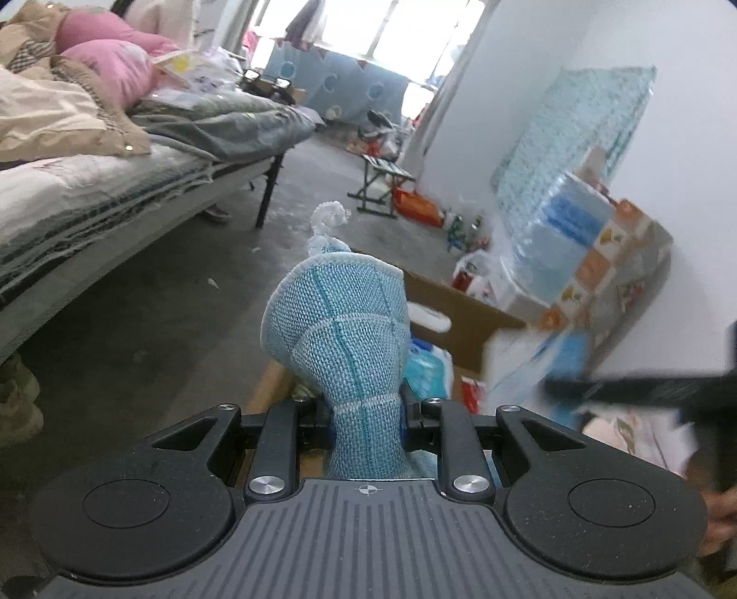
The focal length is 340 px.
How far is the spot at pixel (482, 574) from me, looking through this camera? Measure in inches. Tell me briefly.
Answer: It's about 1.5 in away.
Tell which is farther away: the spot at pixel (230, 292) or the spot at pixel (90, 451). Tell me briefly.
Answer: The spot at pixel (230, 292), it's more distant.
Estimate the camera's range to the spot at pixel (417, 198). Measure in inches. Tell me briefly.
Answer: The spot at pixel (417, 198) sits about 91.7 in away.
I need the depth offset of the spot at pixel (614, 310) relative to the spot at pixel (656, 259), please. Measure in inches. Tell me briefly.
Answer: 3.8 in behind.
How far from the camera would you say the spot at pixel (96, 212) is? Measure in inches. Tell me briefly.
Answer: Close to 14.2 in.
What's the as-the-crow-flies distance from the spot at pixel (417, 198) to the spot at pixel (614, 310)? Measure in inches. Tell me briefly.
Answer: They're about 70.8 in apart.
